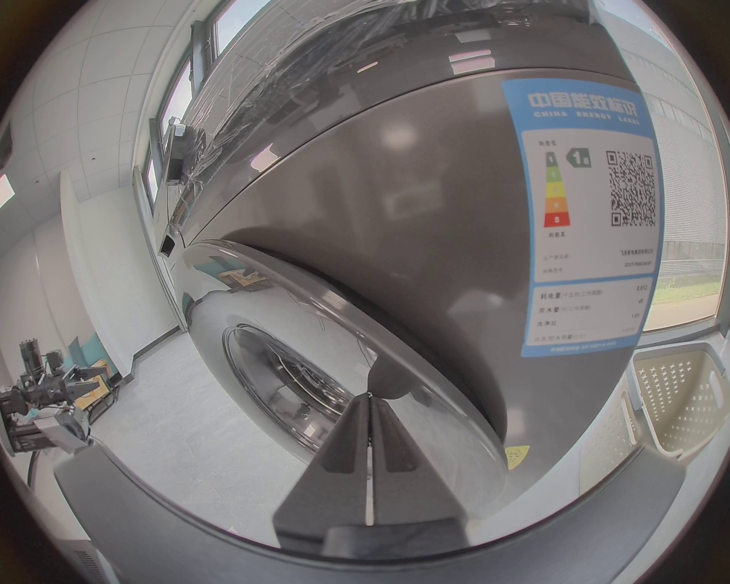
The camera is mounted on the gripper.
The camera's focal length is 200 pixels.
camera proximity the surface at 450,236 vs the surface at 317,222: the surface at 450,236
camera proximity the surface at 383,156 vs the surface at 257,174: the surface at 383,156
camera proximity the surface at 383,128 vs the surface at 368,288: the surface at 383,128
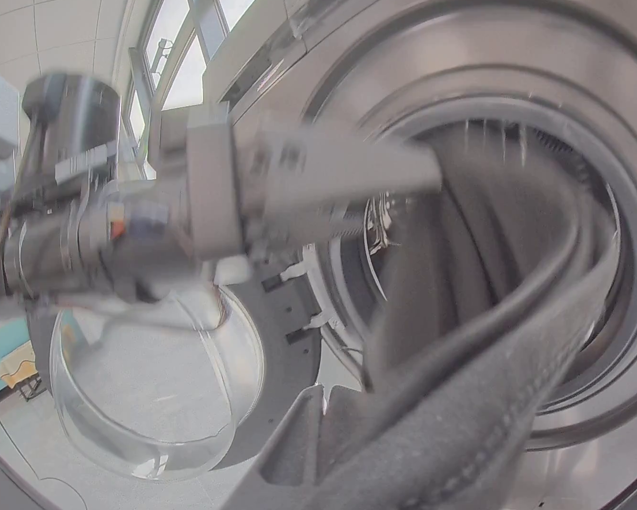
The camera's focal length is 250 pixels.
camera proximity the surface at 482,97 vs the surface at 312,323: the surface at 482,97
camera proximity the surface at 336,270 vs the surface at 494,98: the surface at 494,98
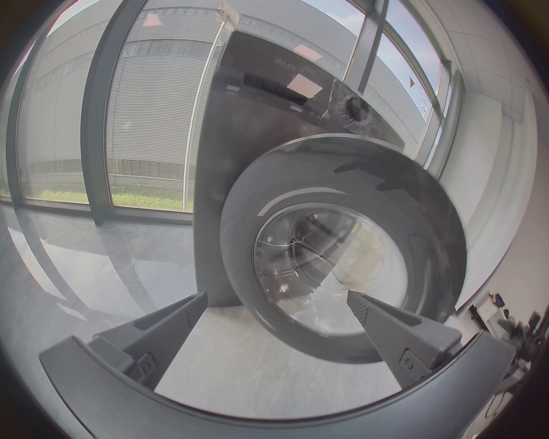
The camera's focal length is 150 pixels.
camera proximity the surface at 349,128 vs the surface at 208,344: the surface at 349,128
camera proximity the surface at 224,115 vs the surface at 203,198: the surface at 224,115
